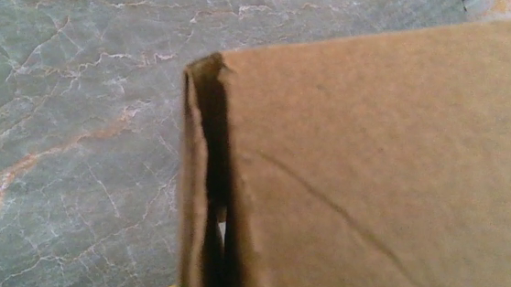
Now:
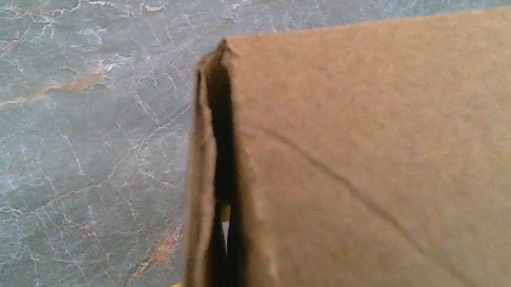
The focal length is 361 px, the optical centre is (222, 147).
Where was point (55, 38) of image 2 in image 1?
[82, 90]
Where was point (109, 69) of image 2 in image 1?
[133, 114]
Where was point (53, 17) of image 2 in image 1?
[79, 72]
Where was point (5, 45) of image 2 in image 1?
[37, 100]
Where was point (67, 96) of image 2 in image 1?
[98, 143]
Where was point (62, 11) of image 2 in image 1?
[86, 65]
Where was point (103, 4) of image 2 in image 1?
[121, 56]
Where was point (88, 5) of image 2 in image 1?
[108, 59]
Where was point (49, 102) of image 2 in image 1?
[82, 150]
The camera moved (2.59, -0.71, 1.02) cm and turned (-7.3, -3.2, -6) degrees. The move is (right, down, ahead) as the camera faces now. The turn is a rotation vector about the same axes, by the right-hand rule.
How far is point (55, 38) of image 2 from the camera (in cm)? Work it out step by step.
Match in image 1: (82, 90)
Lens distortion: small
Corrected for the turn = (82, 90) rotated by (7.3, 3.2, 6) degrees = (110, 30)
Parallax in x = 110 - 55 = 55 px
Pixels from centre = 110 - 222 = -112 px
Depth = (focal length * move right - pixels from centre * move ahead) / parallax = (361 * 2.59 - (-112) * 1.02) / 55 = (934.99 - (-114.24)) / 55 = 1049.23 / 55 = 19.1 cm
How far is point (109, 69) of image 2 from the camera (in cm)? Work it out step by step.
Match in image 1: (133, 114)
Lens distortion: small
Corrected for the turn = (133, 114) rotated by (7.3, 3.2, 6) degrees = (159, 59)
Parallax in x = 159 - 109 = 50 px
Pixels from centre = 159 - 222 = -63 px
Depth = (focal length * move right - pixels from centre * move ahead) / parallax = (361 * 2.59 - (-63) * 1.02) / 50 = (934.99 - (-64.26)) / 50 = 999.25 / 50 = 20.0 cm
